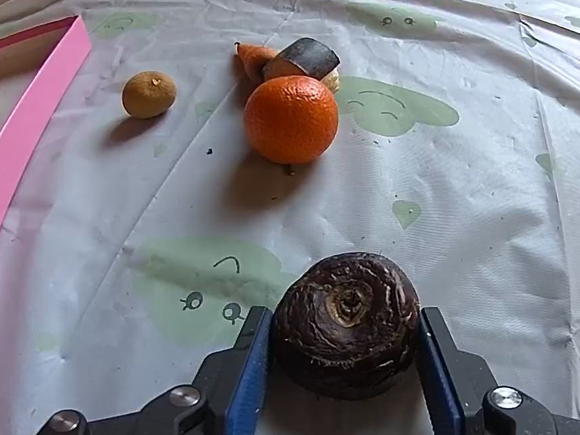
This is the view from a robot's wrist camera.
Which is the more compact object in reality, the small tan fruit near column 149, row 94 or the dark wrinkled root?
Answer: the small tan fruit
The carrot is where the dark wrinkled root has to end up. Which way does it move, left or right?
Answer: left
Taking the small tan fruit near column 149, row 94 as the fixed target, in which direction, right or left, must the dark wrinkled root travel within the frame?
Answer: left
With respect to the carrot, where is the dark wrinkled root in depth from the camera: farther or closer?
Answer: closer
